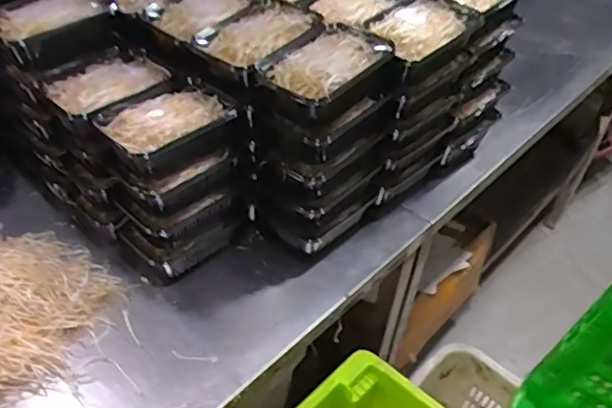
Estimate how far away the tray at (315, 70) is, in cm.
81.7
